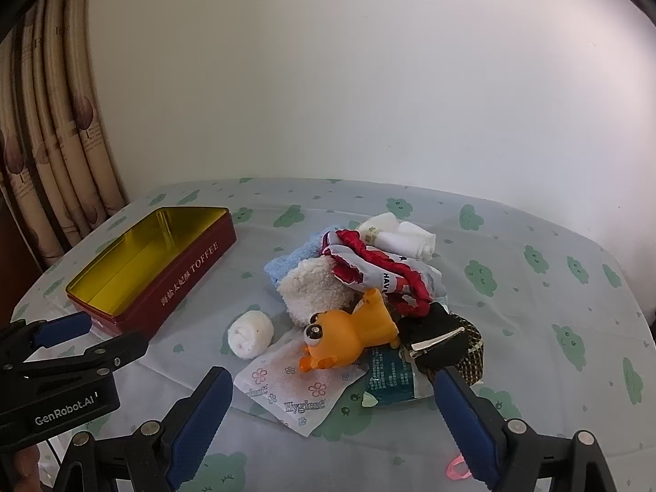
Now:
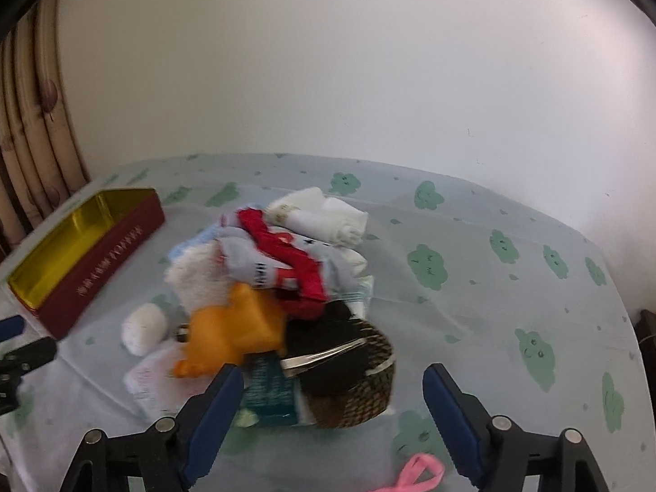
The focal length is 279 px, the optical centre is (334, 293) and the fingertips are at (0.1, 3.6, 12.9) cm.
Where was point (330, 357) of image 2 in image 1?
[443, 341]
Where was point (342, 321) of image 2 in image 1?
[444, 316]
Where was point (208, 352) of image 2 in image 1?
[341, 346]
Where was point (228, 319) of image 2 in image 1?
[356, 318]
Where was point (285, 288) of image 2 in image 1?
[402, 292]
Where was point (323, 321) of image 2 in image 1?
[429, 317]
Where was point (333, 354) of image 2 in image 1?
[444, 339]
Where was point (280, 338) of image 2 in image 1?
[400, 331]
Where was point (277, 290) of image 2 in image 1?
[392, 295]
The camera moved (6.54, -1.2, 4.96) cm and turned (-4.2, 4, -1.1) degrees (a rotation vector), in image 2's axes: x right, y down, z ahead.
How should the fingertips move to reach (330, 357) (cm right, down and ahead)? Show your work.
In image 1: (443, 341)
Lens distortion: too large to triangulate
Depth by eye ~ 14.4 cm
Right of the camera = (x - centre x) * depth / focal length = (330 - 334) * 14.4 / 279 = -0.2 cm
Down from the camera = (y - centre y) * depth / focal length = (357 - 293) * 14.4 / 279 = 3.3 cm
From the fingertips = (right, down, depth) - fingertips = (-0.2, 3.3, 14.4) - (0.1, 3.6, 12.9) = (-0.3, -0.3, 1.5) cm
Between the fingers? maybe
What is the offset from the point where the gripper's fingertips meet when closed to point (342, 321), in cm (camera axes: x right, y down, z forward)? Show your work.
In image 1: (444, 316)
Lens distortion: too large to triangulate
Depth by eye ~ 15.9 cm
Right of the camera = (x - centre x) * depth / focal length = (342 - 334) * 15.9 / 279 = 0.5 cm
Down from the camera = (y - centre y) * depth / focal length = (321 - 293) * 15.9 / 279 = 1.6 cm
From the fingertips = (right, down, depth) - fingertips = (0.5, 1.6, 15.9) - (0.1, 3.6, 12.9) = (0.4, -2.0, 3.0) cm
Between the fingers? no
